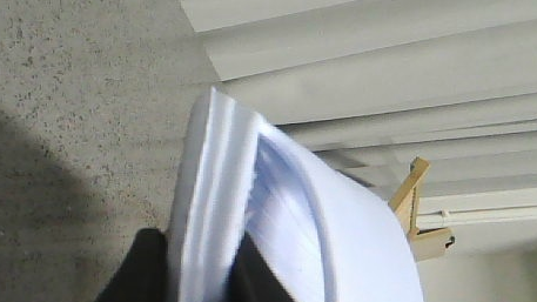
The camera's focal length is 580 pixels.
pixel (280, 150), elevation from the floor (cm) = 14.3
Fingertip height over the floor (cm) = 12.7
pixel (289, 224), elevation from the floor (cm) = 14.1
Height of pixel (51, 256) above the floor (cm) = 0.0
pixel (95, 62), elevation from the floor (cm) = 0.0
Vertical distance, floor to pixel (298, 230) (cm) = 14.3
